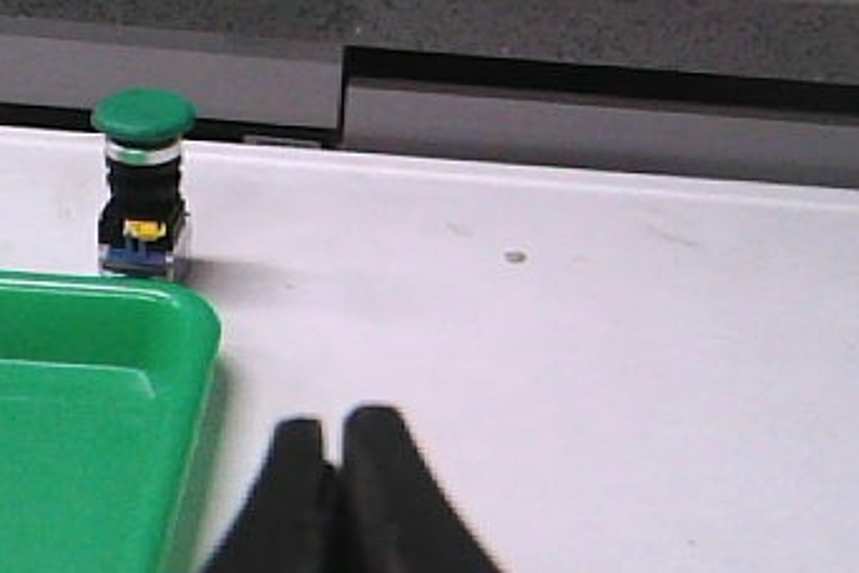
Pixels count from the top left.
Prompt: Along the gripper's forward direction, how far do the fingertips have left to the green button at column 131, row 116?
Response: 33.6 centimeters from the fingertips.

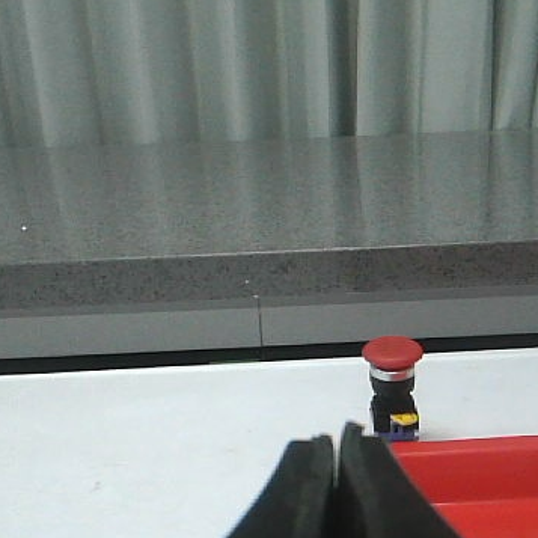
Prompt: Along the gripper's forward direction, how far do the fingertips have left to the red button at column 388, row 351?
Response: 33.3 centimeters from the fingertips.

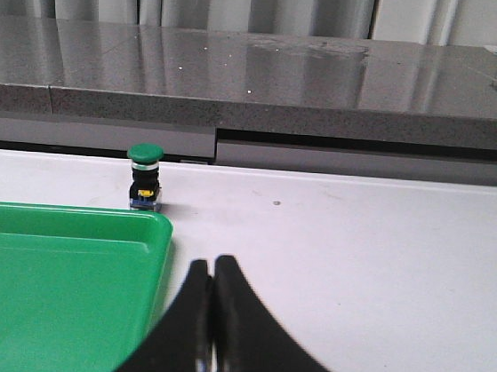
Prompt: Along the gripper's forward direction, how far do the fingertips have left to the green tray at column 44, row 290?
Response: 22.0 centimeters from the fingertips.

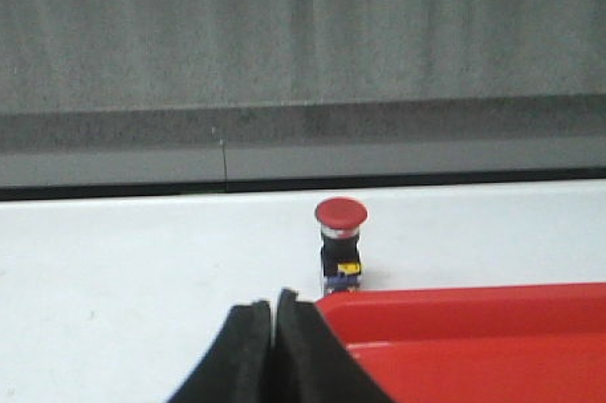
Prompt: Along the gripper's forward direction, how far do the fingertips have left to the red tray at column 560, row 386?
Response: 25.6 centimeters from the fingertips.

